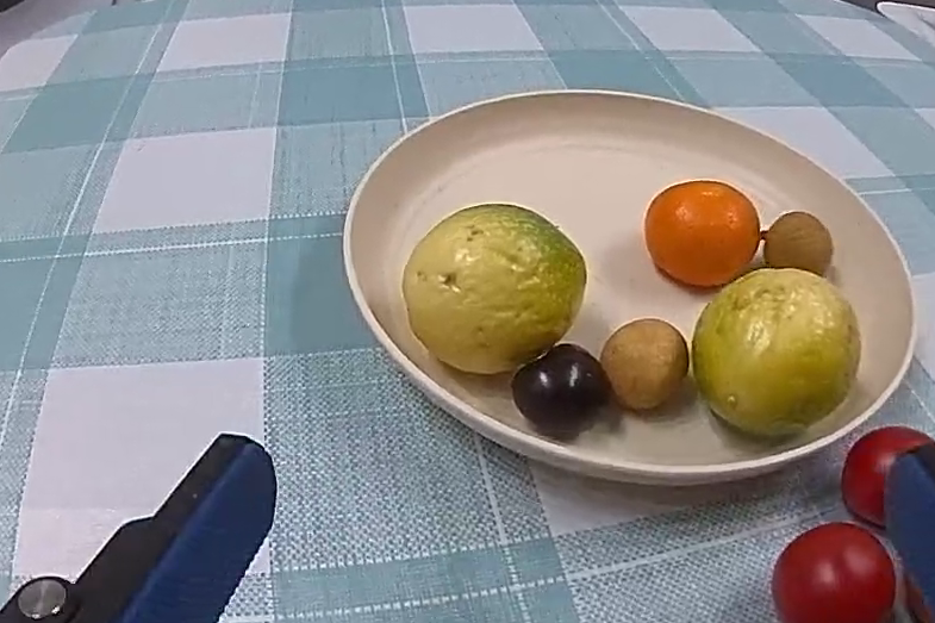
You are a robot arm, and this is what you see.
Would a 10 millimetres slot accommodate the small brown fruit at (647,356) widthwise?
Nope.

